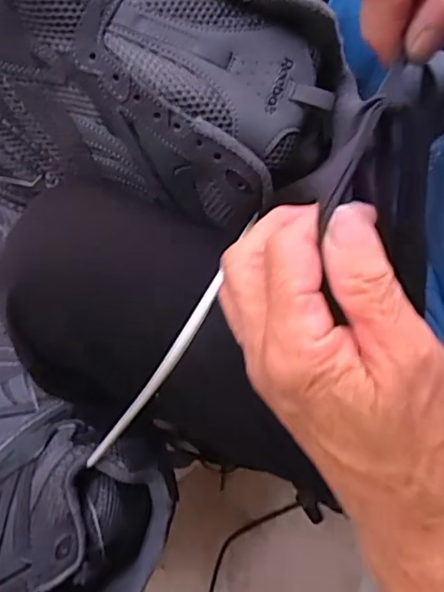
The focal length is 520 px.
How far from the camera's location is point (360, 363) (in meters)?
0.183

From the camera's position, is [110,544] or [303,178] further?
[110,544]

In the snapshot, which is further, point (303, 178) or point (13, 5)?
point (303, 178)

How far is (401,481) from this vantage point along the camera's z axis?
18.1 cm

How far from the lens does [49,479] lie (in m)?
0.381

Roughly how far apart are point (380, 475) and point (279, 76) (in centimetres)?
18.0

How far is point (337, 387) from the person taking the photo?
0.181 m

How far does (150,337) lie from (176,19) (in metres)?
0.163

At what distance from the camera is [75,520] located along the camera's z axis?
15.09 inches

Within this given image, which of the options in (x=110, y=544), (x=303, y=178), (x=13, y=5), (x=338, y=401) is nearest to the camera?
(x=338, y=401)

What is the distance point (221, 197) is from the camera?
0.263 metres

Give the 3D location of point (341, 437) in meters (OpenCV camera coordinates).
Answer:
(0.038, 0.042, 0.186)

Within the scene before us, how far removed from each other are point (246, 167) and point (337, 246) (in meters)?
0.072

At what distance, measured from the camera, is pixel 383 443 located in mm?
180

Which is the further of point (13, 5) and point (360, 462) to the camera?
point (13, 5)

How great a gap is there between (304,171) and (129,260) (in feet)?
0.365

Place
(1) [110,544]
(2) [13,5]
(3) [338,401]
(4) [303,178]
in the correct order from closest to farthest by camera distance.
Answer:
(3) [338,401] → (2) [13,5] → (4) [303,178] → (1) [110,544]

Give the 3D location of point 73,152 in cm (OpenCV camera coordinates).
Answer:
(-8.3, -8.1, 27.8)

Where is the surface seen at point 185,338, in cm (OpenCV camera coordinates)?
(-1.9, 1.7, 27.9)

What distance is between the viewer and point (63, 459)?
38.2 cm

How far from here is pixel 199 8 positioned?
24.3cm

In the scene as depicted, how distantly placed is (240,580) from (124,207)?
544 mm
